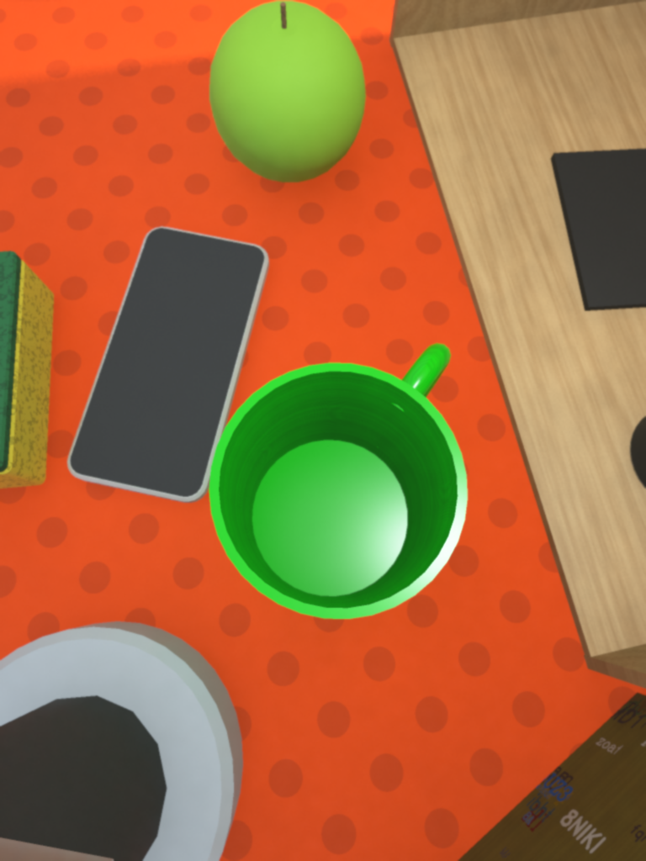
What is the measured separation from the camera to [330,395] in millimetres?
199

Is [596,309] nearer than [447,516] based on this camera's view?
No

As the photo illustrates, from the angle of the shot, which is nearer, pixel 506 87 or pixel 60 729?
pixel 60 729

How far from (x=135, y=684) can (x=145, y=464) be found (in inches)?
3.82

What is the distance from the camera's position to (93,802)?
14.6 cm

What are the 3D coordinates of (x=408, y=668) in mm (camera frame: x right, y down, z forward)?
(39, 109, 242)

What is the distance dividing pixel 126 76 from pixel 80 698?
347mm

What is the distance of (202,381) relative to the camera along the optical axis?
26.8cm

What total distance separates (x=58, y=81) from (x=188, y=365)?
0.697 feet

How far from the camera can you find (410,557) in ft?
0.692

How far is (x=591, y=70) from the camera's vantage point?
12.92 inches

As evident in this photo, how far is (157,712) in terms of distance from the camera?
0.204 meters

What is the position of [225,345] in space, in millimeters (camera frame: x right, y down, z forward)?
(-51, -44, 273)

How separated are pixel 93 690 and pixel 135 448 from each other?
0.348ft

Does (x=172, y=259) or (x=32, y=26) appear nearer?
(x=172, y=259)

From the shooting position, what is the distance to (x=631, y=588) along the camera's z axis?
247 mm

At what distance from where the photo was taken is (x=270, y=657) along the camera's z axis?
0.242 meters

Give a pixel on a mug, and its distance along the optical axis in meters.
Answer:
(341, 487), 0.259 meters
